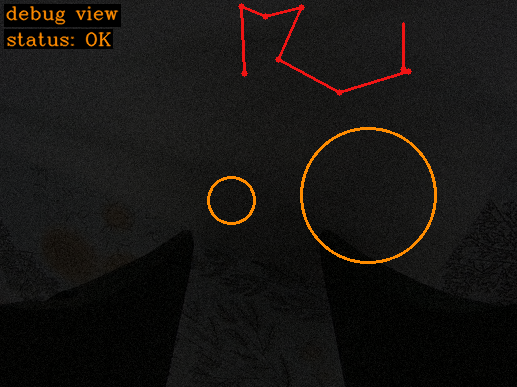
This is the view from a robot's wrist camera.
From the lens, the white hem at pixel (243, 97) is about 5.4 in away.
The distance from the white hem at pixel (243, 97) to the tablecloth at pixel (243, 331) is 5.2 in.
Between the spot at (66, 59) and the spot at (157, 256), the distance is 4.5 in.
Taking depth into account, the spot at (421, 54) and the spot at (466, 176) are 2.1 in apart.
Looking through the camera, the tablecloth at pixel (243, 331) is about 7.4 in away.
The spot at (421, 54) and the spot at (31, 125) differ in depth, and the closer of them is the spot at (421, 54).
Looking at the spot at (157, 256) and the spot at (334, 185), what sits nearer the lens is the spot at (157, 256).
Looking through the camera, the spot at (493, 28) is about 4.3 in away.
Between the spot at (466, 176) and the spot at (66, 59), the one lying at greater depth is the spot at (66, 59).
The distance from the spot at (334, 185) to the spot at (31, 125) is 6.5 in.
